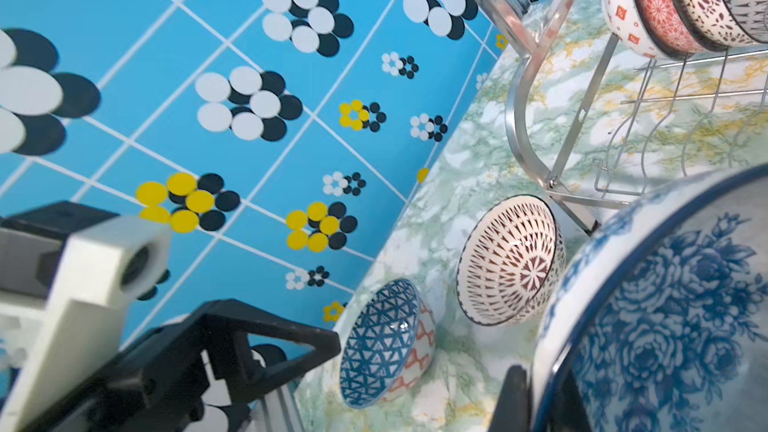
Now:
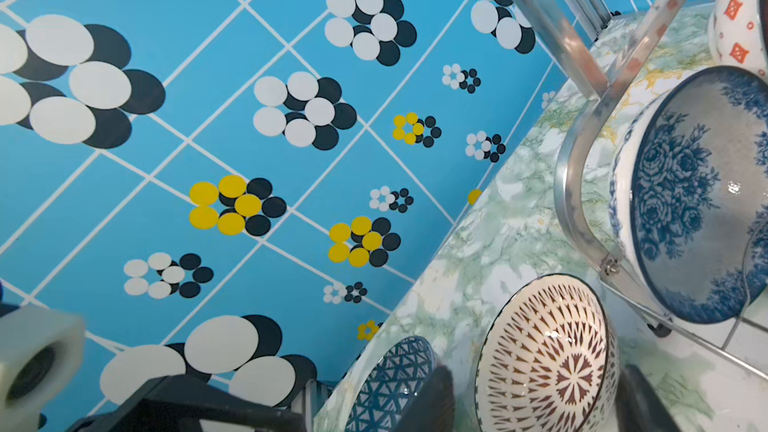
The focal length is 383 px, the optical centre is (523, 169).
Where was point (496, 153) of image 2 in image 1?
[439, 133]
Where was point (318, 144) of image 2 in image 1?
[266, 136]
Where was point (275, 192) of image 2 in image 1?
[227, 186]
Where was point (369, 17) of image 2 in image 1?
[306, 12]
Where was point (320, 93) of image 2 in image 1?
[263, 86]
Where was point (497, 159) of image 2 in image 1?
[440, 138]
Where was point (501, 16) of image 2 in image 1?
[431, 6]
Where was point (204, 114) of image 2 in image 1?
[144, 114]
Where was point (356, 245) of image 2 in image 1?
[313, 231]
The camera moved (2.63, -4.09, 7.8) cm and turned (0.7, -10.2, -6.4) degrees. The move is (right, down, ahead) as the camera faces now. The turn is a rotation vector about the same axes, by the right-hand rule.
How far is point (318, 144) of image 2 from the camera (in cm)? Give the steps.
In image 1: (266, 136)
Lens distortion: small
Without the rotation = (266, 136) rotated by (-0.7, 10.2, 6.4) degrees = (360, 121)
Shift in x = 360 − 318 = 42 px
Pixels from centre = 360 − 523 = -163 px
Depth = (focal length × move right − pixels from centre × move ahead) / shift = (383 × 2.63 − (-163) × 7.8) / 42 = (1007.29 − (-1271.4)) / 42 = 2278.69 / 42 = 54.3 cm
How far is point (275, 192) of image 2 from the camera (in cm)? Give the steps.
In image 1: (227, 186)
Lens distortion: small
Without the rotation = (227, 186) rotated by (-0.7, 10.2, 6.4) degrees = (323, 163)
Shift in x = 323 − 275 = 48 px
Pixels from centre = 323 − 523 = -200 px
Depth = (focal length × move right − pixels from centre × move ahead) / shift = (383 × 2.63 − (-200) × 7.8) / 48 = (1007.29 − (-1560)) / 48 = 2567.29 / 48 = 53.5 cm
